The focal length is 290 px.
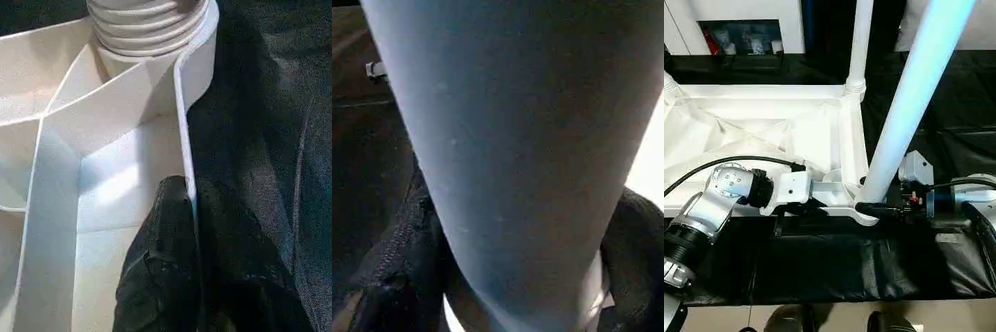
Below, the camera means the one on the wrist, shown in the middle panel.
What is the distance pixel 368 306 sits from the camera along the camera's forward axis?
0.054 meters

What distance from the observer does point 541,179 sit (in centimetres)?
4.4

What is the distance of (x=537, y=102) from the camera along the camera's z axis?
0.118ft

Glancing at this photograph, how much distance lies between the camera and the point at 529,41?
31 mm

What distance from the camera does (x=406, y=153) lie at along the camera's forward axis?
0.633ft
